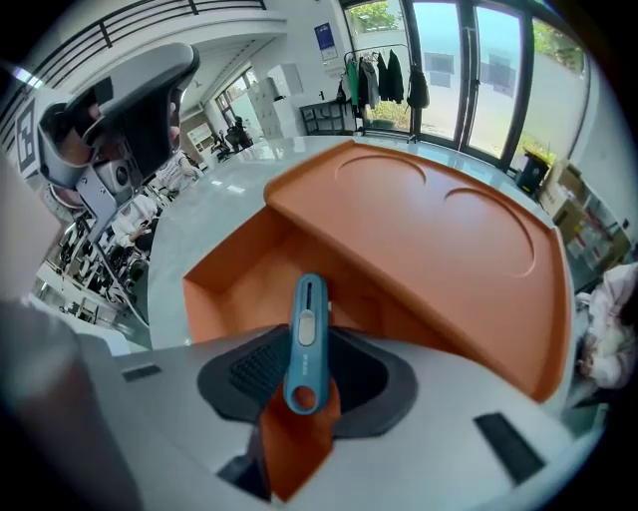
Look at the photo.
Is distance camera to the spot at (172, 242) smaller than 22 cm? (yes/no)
no
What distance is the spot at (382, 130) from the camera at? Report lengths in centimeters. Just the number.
209.0
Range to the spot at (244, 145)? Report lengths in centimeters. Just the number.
333.8
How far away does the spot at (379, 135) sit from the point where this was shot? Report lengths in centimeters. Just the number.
215.1
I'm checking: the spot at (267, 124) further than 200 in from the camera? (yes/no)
no
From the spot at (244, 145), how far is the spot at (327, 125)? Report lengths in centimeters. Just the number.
239.7
